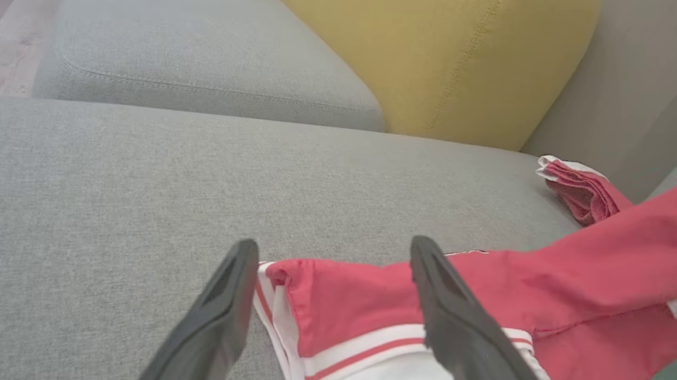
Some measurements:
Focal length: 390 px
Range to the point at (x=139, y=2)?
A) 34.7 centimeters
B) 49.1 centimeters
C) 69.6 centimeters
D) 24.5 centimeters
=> C) 69.6 centimeters
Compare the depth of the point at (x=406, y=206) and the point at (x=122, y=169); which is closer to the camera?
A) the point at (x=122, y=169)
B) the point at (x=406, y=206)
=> A) the point at (x=122, y=169)
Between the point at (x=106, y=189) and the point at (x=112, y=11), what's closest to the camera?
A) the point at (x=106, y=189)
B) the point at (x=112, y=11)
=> A) the point at (x=106, y=189)
